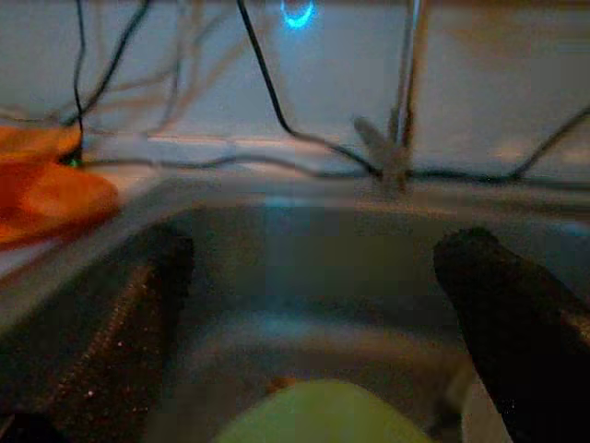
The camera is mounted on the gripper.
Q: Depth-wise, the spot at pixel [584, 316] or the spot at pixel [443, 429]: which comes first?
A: The spot at pixel [584, 316]
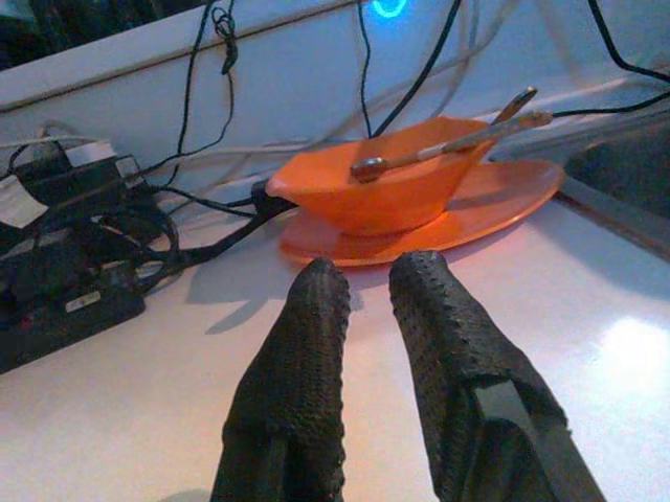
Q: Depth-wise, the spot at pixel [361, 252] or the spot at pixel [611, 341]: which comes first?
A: The spot at pixel [611, 341]
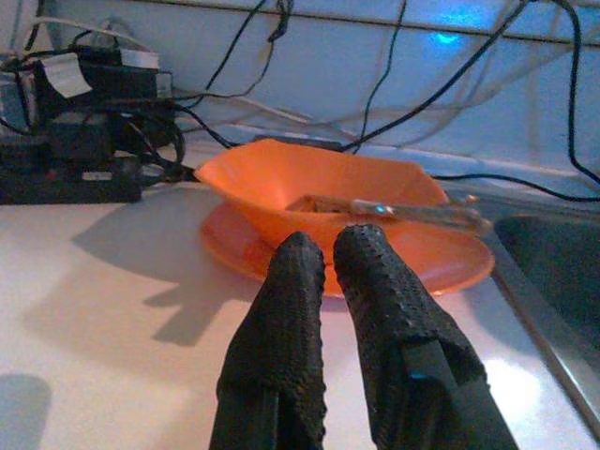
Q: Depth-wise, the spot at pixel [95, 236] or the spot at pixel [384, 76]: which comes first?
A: The spot at pixel [95, 236]
